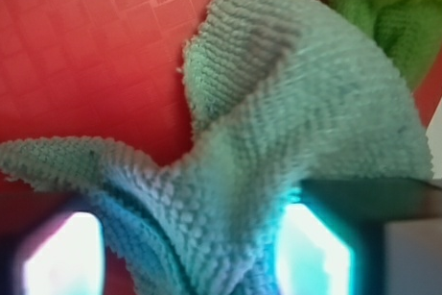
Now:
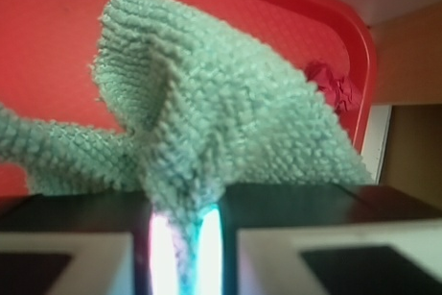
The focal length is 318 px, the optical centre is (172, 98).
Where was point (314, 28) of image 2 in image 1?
out of view
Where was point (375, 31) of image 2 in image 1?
out of view
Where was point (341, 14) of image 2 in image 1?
out of view
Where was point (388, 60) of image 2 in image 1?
out of view
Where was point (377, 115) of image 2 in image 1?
out of view
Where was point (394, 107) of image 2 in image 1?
out of view
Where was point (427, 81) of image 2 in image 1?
out of view
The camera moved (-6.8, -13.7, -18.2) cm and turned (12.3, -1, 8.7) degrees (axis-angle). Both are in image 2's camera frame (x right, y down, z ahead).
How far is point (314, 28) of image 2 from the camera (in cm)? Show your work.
Same point in image 1: out of view, so can't triangulate
Estimated depth ~ 28.4 cm
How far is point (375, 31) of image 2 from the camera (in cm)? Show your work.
Same point in image 1: out of view, so can't triangulate
Estimated depth ~ 27.6 cm
